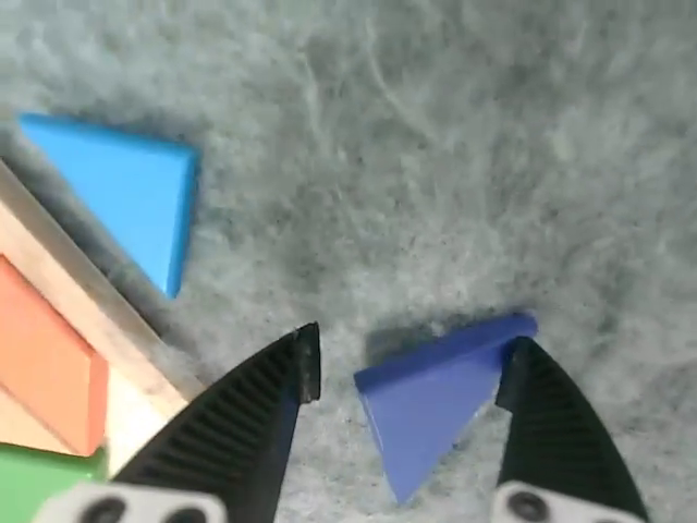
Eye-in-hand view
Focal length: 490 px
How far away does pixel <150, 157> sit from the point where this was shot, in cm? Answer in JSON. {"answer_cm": 9.9}
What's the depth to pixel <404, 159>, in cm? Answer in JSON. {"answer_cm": 10.7}
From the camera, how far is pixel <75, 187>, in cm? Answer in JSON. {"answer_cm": 10.3}
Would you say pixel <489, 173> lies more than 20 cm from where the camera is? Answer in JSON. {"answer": false}
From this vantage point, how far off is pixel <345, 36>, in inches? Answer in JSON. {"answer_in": 3.8}
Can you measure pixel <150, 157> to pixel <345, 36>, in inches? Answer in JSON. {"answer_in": 1.8}
